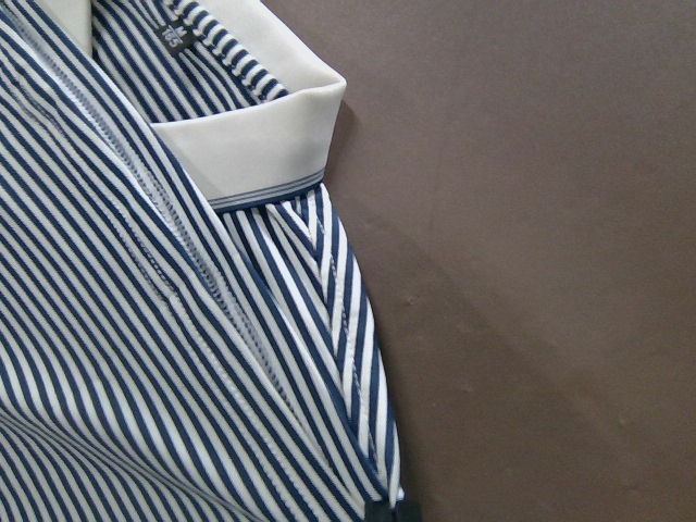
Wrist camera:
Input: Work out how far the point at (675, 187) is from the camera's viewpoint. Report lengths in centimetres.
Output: 18.9 cm
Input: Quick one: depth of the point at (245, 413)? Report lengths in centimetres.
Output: 18.8 cm
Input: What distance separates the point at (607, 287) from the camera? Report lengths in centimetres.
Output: 19.0 cm
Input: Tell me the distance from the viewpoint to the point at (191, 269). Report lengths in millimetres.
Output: 198 mm
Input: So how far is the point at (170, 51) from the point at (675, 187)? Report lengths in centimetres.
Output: 21.7 cm
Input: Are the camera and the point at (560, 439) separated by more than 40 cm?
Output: no
